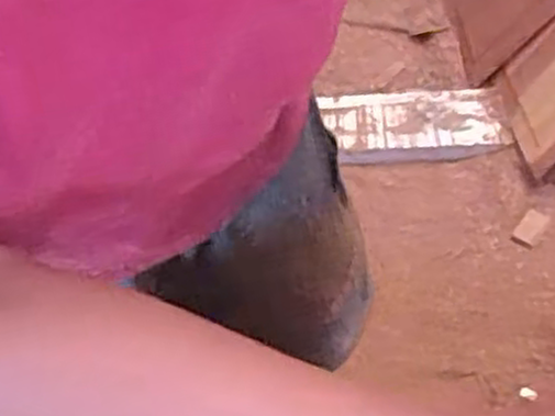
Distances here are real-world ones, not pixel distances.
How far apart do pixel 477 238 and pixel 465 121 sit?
249mm

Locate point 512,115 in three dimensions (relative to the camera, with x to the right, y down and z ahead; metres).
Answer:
(0.448, -0.176, 1.605)

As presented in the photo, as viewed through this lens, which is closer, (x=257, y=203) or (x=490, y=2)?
(x=257, y=203)

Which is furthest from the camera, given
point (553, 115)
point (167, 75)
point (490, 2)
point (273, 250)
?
point (490, 2)

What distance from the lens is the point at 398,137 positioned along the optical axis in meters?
1.643

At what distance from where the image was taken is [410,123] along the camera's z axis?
1651 millimetres

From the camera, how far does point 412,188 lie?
1.599m

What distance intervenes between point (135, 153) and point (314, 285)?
0.389m

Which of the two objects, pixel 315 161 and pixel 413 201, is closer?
pixel 315 161

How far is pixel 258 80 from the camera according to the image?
15.31 inches

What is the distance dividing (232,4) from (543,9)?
1.435 meters

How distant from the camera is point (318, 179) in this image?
0.669 metres

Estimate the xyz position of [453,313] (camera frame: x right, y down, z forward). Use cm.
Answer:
(30.5, 18.3, 147.1)

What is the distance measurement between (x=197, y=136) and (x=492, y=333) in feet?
3.744

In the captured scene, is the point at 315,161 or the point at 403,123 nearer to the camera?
the point at 315,161

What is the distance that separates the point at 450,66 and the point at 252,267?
1.163 m

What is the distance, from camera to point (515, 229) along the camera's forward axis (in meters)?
1.528

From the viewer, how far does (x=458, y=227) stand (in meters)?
1.553

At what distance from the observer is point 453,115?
164.0 centimetres

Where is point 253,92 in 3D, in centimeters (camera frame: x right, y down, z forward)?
(-1.1, -5.3, 39.4)

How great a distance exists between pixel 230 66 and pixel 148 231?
16.7 centimetres

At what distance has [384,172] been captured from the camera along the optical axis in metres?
1.610

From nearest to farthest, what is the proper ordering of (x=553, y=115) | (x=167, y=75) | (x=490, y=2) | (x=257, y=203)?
(x=167, y=75)
(x=257, y=203)
(x=553, y=115)
(x=490, y=2)
